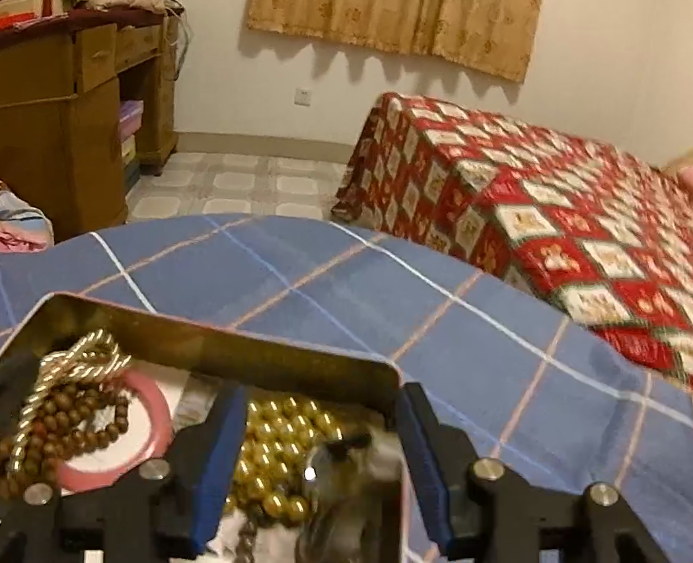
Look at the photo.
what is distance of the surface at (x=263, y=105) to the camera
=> Relative to the camera, the surface at (x=263, y=105) sits at a depth of 202 cm.
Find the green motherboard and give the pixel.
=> I don't see the green motherboard anywhere in the frame.
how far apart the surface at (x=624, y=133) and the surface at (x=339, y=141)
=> The surface at (x=624, y=133) and the surface at (x=339, y=141) sit about 209 cm from each other.
